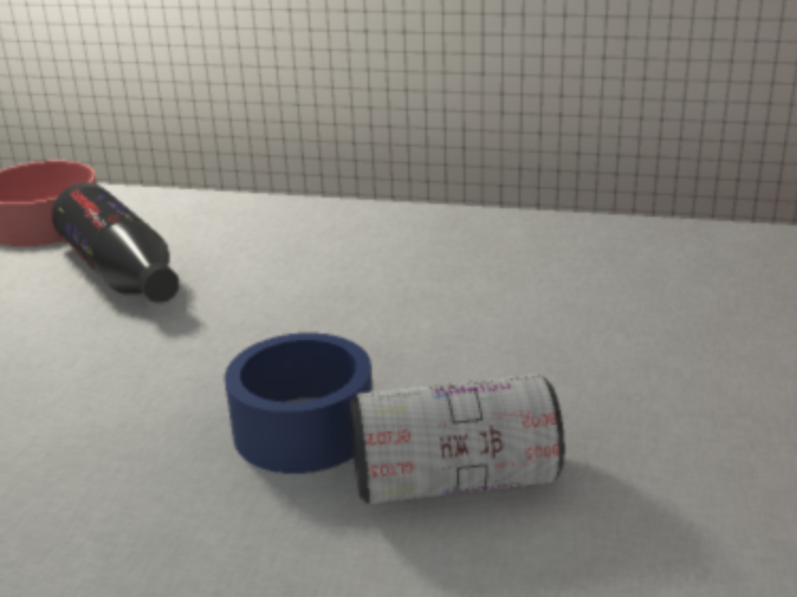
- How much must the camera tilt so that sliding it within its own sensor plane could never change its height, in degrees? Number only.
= 62
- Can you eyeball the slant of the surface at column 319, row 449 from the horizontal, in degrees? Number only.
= 90
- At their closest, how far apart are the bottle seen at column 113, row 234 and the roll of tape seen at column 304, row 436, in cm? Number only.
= 15
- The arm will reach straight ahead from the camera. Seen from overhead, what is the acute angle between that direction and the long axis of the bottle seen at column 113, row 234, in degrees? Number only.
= 33
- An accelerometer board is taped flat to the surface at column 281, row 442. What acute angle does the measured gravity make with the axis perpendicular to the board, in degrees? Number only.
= 90
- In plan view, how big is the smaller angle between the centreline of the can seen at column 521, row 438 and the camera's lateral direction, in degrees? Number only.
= 8
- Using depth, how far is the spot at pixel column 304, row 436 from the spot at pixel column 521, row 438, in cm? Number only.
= 14
